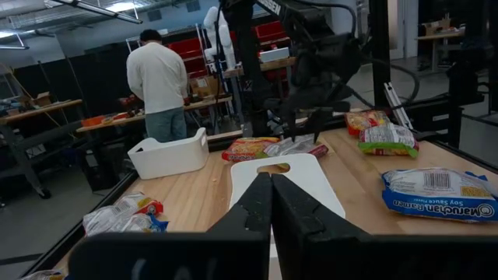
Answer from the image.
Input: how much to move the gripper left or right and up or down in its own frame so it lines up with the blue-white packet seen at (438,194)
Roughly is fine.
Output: right: 24 centimetres and down: 12 centimetres
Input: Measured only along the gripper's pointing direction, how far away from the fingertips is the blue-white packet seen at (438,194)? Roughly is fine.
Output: 19 centimetres
